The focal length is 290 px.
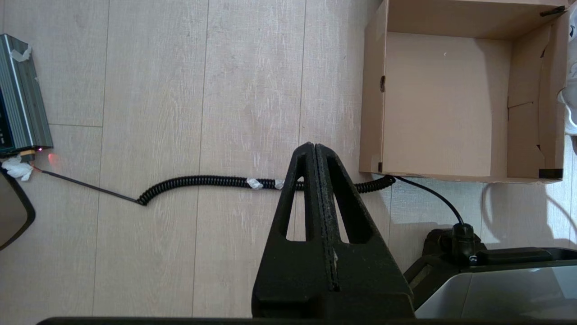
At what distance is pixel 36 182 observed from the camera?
617 millimetres

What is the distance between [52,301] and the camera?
0.617 metres

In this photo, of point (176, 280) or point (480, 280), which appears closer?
point (480, 280)

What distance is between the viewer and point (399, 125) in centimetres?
64.3

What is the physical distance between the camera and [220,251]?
0.630 meters

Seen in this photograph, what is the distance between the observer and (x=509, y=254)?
16.36 inches

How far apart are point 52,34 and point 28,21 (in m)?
0.052

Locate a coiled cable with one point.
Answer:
(212,183)

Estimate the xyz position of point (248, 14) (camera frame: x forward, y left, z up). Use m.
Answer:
(0.640, 0.085, 0.332)

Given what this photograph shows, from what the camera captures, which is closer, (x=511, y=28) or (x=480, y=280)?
(x=480, y=280)

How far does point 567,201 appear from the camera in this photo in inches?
26.27

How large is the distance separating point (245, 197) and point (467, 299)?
16.81 inches

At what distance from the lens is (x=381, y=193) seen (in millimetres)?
648

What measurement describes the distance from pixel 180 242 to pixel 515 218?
74.8cm

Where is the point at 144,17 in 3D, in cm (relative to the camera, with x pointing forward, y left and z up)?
(62.7, 30.5, 31.9)

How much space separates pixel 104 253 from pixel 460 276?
0.665 m

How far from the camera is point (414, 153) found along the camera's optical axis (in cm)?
64.4
